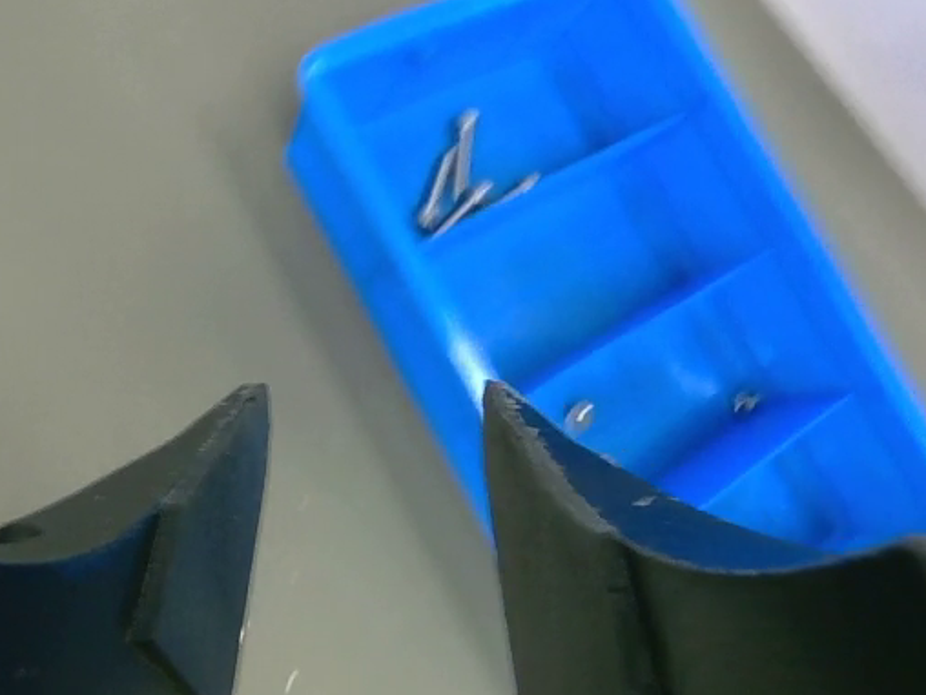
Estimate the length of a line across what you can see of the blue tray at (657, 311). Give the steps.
Physical size ≈ 20.6 cm
Edges: (420, 402), (792, 197)
Size in the image = sqrt((792 - 420)^2 + (402 - 197)^2) = 425 px
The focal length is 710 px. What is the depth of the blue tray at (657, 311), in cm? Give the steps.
Depth = focal length * physical size / size in the image = 710 * 20.6 / 425 = 34.4 cm
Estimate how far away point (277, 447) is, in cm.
34.0
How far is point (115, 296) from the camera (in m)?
0.337
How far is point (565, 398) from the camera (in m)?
0.377
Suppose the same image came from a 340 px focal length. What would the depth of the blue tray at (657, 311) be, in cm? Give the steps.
Depth = focal length * physical size / size in the image = 340 * 20.6 / 425 = 16.5 cm
